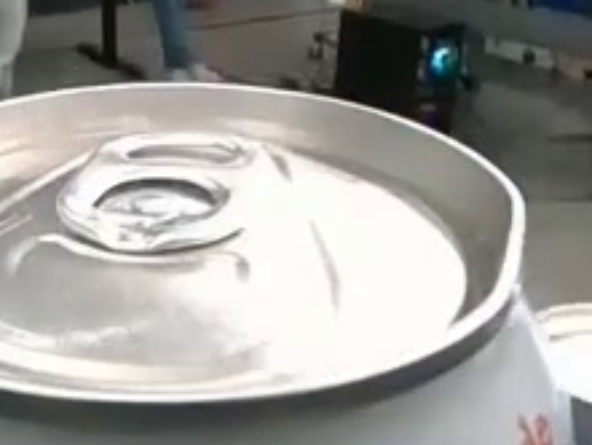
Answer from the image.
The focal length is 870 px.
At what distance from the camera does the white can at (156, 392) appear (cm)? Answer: 5.4 cm
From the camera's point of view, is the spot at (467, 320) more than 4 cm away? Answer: yes
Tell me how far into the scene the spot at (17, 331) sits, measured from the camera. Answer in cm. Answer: 6.2 cm
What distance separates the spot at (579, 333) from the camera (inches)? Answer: 8.2 in
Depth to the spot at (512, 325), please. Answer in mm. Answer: 74 mm
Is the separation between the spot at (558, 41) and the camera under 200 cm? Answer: no
